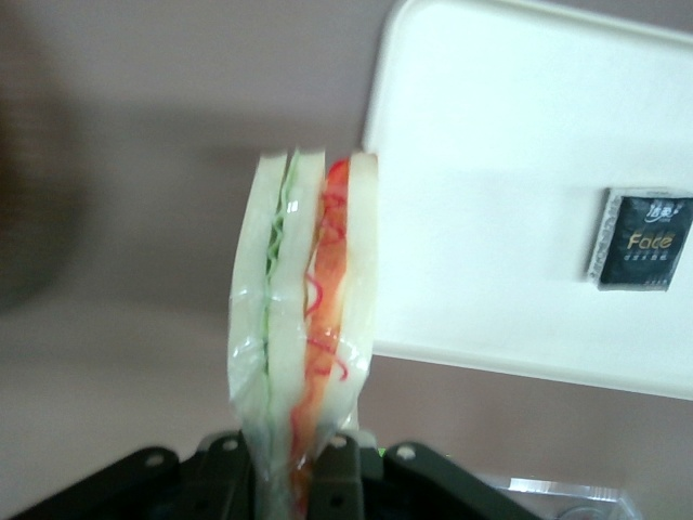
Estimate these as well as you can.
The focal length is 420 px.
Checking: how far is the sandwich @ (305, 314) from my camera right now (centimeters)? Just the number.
12.8

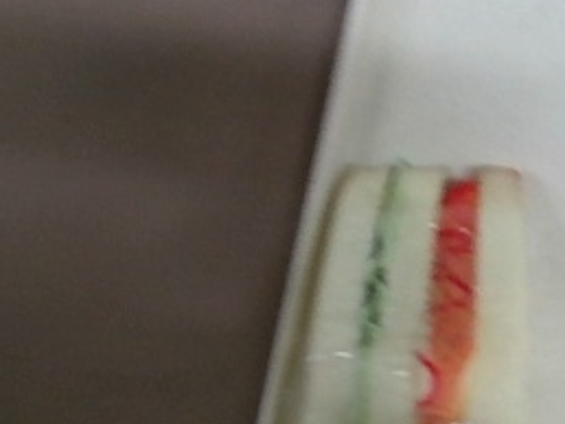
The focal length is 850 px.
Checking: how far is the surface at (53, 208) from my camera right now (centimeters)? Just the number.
25.6

